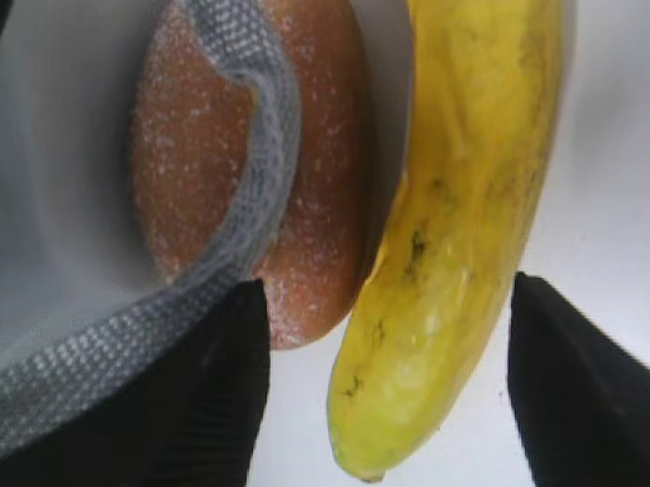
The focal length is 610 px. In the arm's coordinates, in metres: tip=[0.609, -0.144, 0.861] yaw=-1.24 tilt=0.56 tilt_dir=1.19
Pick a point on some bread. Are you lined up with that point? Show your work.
Bread: at (328, 192)
Spot straight below the gripper: (449, 282)
Offset right in the picture ≈ -0.029 m
Offset up in the picture ≈ 0.023 m
Picture right, in the arm's axes = (cos(yaw), sin(yaw)) = (cos(-1.24), sin(-1.24)) = (0.325, -0.946)
Picture up, in the arm's axes = (-sin(yaw), cos(yaw)) = (0.946, 0.325)
Move = offset right × picture right + offset up × picture up = -0.029 × (0.325, -0.946) + 0.023 × (0.946, 0.325) = (0.012, 0.035) m
New position = tip + move = (0.609, -0.144) + (0.012, 0.035) = (0.621, -0.109) m
Distance to move = √(0.012² + 0.035²) = 0.037 m
Lined up (within 0.02 m)? 0.037 ≥ 0.02, so no
